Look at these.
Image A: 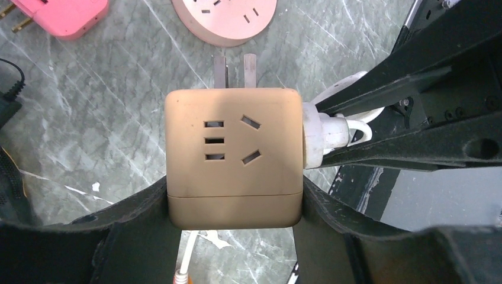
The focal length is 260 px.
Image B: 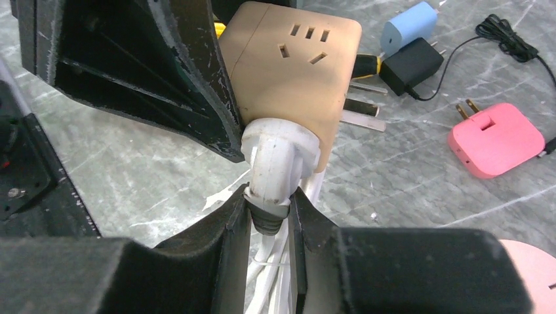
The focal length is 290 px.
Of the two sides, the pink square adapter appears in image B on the right.
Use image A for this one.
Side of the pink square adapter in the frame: left.
